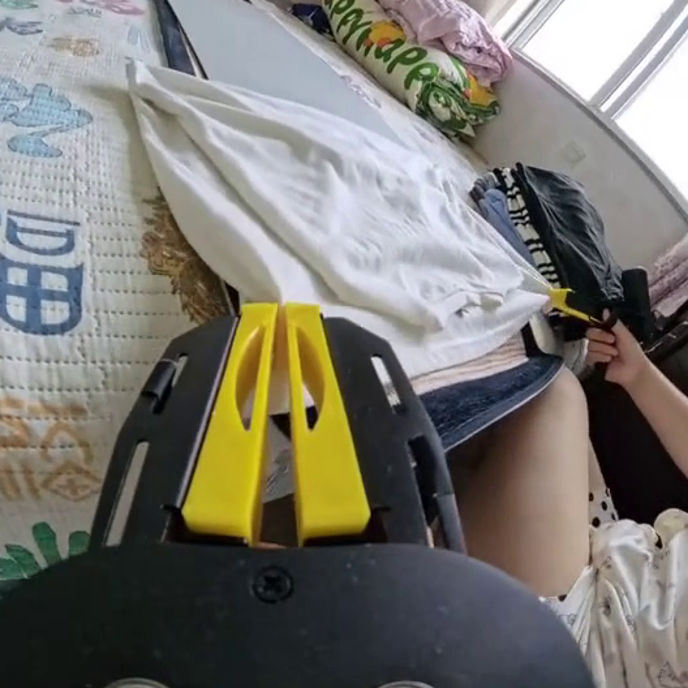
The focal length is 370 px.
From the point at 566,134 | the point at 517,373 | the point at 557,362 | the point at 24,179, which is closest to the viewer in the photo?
the point at 24,179

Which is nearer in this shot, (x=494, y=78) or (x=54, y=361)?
(x=54, y=361)

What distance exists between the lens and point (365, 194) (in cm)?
50.6

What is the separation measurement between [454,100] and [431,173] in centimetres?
148.6

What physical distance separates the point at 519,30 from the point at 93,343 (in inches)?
134.67

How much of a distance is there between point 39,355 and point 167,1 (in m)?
1.216

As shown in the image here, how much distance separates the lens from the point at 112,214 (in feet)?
0.895

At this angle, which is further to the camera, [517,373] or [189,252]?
[517,373]

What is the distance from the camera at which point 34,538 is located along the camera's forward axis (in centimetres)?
20.0

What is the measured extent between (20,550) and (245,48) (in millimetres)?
1056

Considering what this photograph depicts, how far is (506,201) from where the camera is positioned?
105.6 cm

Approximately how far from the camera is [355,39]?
6.015 feet

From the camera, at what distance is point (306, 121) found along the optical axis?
1.779ft

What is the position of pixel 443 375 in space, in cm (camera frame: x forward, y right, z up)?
(44.1, 12.1, -4.0)

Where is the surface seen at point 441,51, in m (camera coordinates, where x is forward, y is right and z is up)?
(1.635, 0.625, 1.605)

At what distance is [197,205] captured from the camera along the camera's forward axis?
321mm

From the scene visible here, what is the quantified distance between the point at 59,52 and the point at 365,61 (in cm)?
203.9

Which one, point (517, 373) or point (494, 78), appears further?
point (494, 78)

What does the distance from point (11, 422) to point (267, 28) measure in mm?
1565

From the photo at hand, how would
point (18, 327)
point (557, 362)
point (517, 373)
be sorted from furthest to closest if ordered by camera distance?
point (557, 362) > point (517, 373) > point (18, 327)

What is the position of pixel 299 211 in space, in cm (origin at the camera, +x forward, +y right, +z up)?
(38.4, -4.7, 14.5)

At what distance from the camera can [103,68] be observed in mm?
375

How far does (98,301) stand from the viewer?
228mm
